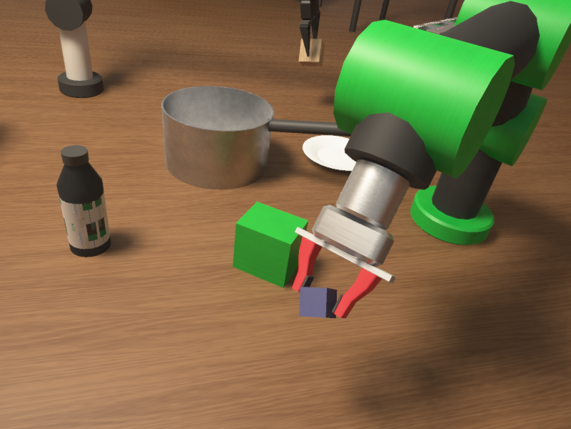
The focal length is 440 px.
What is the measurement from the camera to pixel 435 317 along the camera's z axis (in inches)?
23.24

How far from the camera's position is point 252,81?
1.241m

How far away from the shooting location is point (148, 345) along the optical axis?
499mm

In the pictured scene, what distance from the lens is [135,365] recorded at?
477 millimetres

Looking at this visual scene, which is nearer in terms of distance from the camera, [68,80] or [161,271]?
[161,271]

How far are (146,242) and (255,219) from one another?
0.571ft

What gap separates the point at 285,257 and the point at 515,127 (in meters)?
0.369

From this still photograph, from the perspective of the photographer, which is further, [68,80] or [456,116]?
[68,80]

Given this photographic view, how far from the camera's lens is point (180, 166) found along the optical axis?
76.6 centimetres

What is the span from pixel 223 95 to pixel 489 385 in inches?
26.50

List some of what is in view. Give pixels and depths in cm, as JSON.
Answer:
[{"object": "bottle", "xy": [83, 204], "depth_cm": 55.1}, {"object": "pot", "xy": [224, 149], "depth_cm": 72.8}, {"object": "block", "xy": [268, 244], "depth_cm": 57.0}]

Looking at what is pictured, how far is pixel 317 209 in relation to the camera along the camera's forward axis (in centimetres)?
76.5

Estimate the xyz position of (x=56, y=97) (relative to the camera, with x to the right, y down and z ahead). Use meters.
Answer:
(-0.523, -0.267, 0.998)

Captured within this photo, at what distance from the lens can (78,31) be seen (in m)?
0.948

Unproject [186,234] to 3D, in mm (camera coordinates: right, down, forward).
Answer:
(-151, 30, 666)

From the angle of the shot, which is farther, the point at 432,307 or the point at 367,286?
the point at 432,307

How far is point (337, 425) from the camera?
0.450 m

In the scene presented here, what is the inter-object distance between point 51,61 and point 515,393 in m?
1.276
